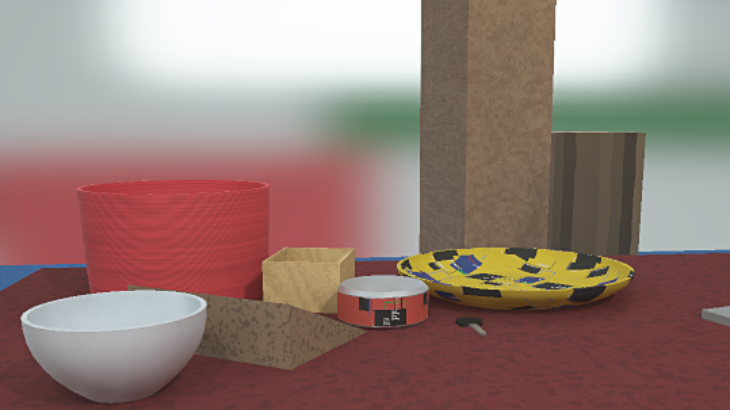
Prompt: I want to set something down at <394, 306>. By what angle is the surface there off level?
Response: 90 degrees.

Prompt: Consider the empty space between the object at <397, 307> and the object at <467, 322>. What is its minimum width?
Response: 2.6 cm.

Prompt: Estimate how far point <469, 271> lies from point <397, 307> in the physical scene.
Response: 26.7 cm.

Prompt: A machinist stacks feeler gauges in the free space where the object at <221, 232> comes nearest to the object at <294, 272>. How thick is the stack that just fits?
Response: 1.7 cm.

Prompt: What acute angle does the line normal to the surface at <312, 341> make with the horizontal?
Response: 0 degrees.

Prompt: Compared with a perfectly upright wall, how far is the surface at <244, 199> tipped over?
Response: 1 degree.

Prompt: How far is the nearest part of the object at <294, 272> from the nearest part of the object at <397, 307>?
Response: 0.6 cm.

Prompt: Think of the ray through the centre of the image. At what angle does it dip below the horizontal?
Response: 6 degrees.

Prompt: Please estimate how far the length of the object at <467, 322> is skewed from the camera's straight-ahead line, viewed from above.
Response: 9 degrees.

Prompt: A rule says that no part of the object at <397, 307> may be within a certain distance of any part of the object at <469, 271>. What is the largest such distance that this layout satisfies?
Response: 1.7 cm.

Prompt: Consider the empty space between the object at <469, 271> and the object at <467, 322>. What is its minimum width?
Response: 2.2 cm.

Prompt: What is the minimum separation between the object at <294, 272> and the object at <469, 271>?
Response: 4.5 cm.

